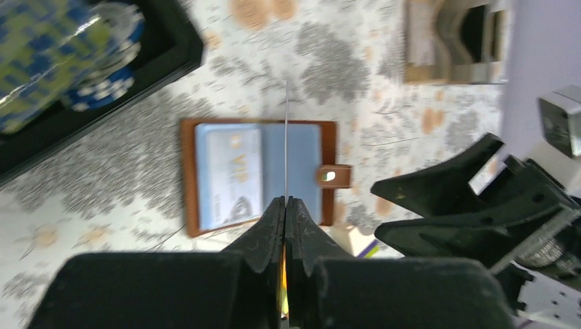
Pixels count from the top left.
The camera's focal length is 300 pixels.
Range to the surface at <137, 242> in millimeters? It's 238mm away.
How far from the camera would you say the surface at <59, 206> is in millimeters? Its depth is about 203mm.
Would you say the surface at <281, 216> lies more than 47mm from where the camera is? Yes.
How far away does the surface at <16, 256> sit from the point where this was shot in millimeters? That's 192mm.
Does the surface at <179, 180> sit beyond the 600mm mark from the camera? No.
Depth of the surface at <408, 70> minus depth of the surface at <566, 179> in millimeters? Around 235mm deeper.
